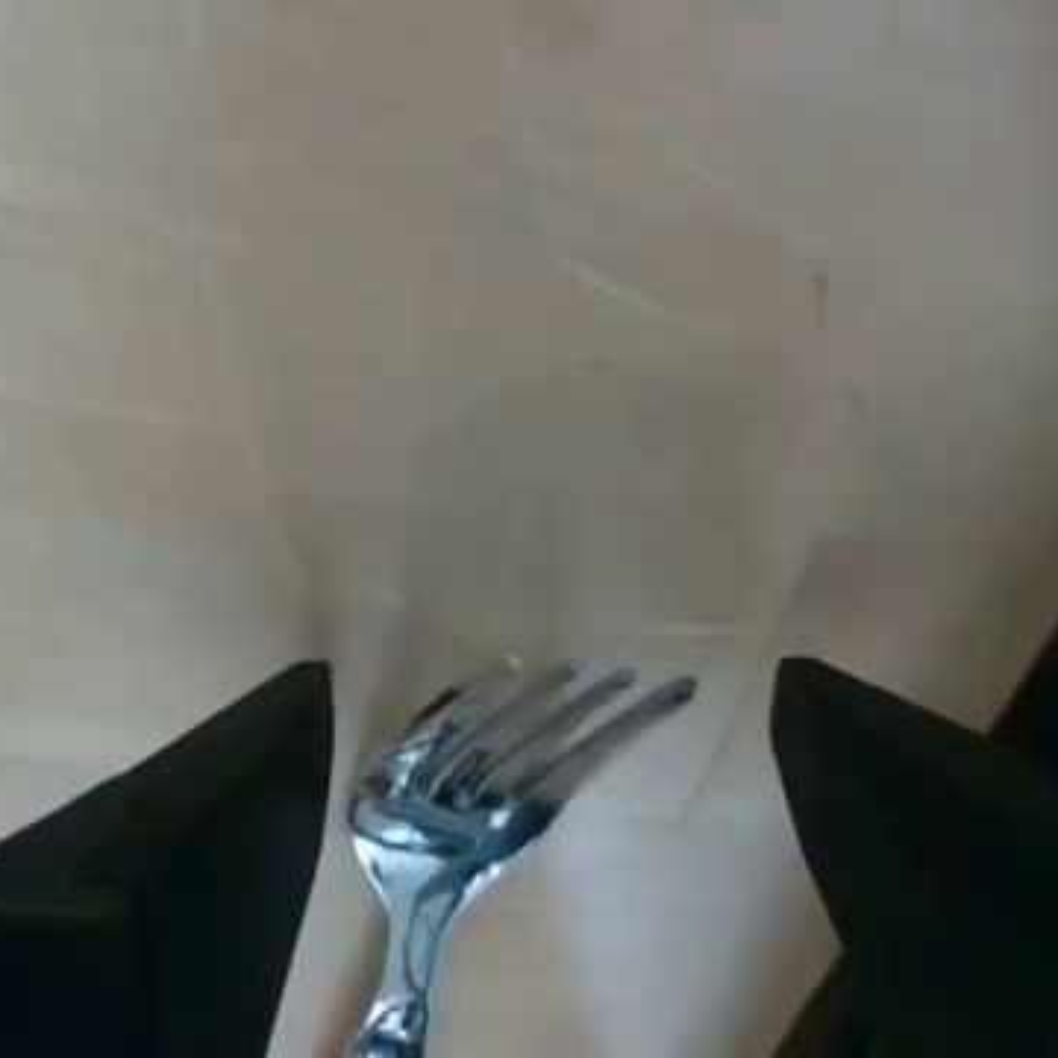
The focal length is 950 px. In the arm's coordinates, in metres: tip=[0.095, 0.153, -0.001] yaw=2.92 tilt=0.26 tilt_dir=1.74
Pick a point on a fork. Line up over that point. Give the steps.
Fork: pixel (468, 794)
Going straight down, the gripper lands at: (543, 669)
Offset right in the image ≈ -0.010 m
Offset up in the image ≈ -0.016 m
Image right, in the arm's axes = (cos(yaw), sin(yaw)) = (cos(2.92), sin(2.92)) = (-0.976, 0.220)
Image up, in the arm's axes = (-sin(yaw), cos(yaw)) = (-0.220, -0.976)
Move = offset right × image right + offset up × image up = -0.010 × (-0.976, 0.220) + (-0.016) × (-0.220, -0.976) = (0.013, 0.013) m
Target = tip + move = (0.095, 0.153) + (0.013, 0.013) = (0.108, 0.166) m
Length of the move = √(0.013² + 0.013²) = 0.018 m
Lined up already (within 0.02 m)? 0.018 < 0.02, so yes
